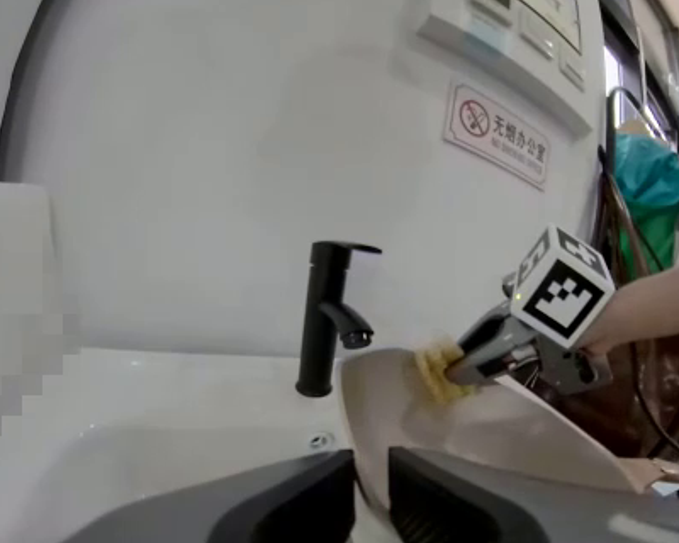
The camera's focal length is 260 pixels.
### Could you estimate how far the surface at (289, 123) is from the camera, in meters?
Around 0.331 meters.

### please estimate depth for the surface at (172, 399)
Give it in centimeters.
24.3 centimeters or so.

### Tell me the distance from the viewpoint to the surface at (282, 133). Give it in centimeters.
I'd estimate 33.2 centimeters.

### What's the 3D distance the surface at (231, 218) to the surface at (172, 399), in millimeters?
Best guess: 234 millimeters.

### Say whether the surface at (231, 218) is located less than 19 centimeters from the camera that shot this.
No

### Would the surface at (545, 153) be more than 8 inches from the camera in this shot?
Yes

